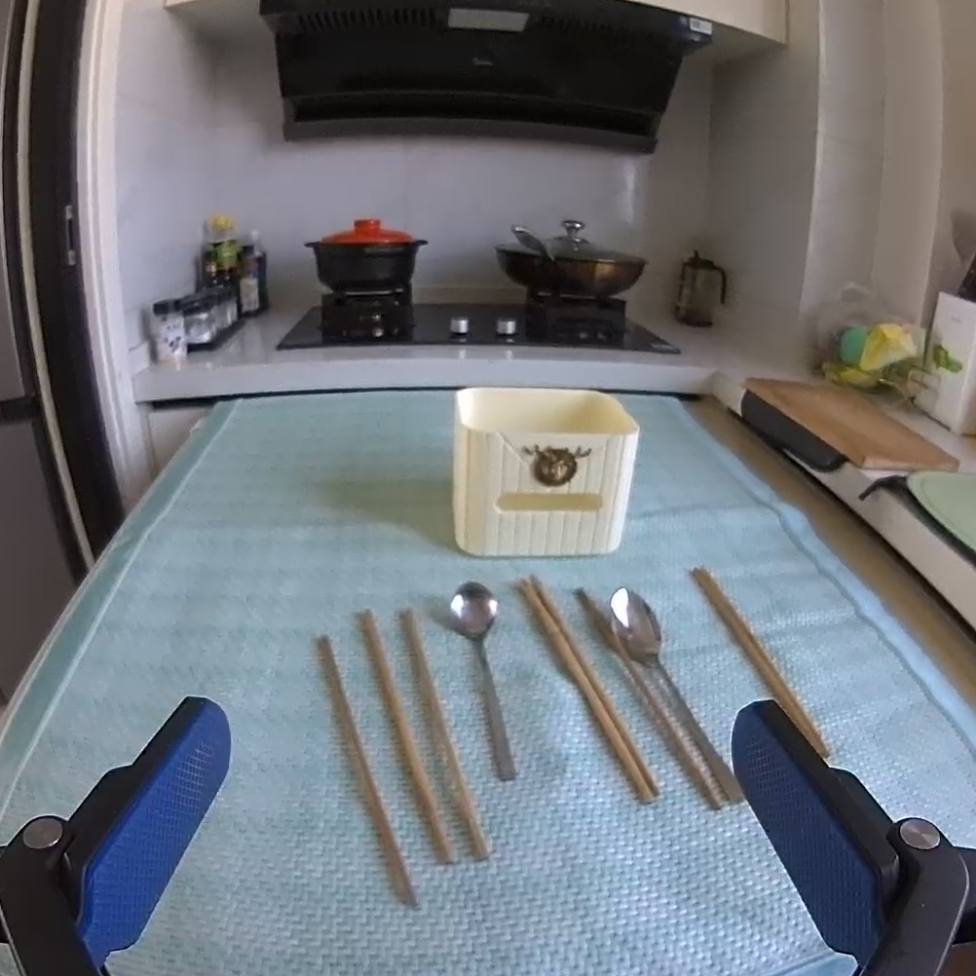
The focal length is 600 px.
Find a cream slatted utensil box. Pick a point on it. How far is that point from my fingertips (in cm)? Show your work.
Where the fingertips would meet: at (476, 689), depth ≈ 13.1 cm
Cream slatted utensil box: at (544, 462), depth ≈ 50.9 cm
Ahead = object depth - fingertip depth = 50.9 - 13.1 = 37.8 cm
Right of the fingertips ≈ 5.7 cm
Down from the fingertips ≈ -9.5 cm
Straight-line distance = sqrt(ahead^2 + right^2 + down^2) = sqrt(37.8^2 + 5.7^2 + (-9.5)^2) = 39.4 cm
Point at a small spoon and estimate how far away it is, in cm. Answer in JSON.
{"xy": [473, 607], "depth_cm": 46.4}
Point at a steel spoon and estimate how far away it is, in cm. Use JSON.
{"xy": [636, 624], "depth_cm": 45.2}
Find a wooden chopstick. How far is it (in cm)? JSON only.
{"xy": [327, 655], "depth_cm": 43.7}
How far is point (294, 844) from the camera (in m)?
0.295
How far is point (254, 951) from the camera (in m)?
0.232
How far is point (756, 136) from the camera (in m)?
1.047
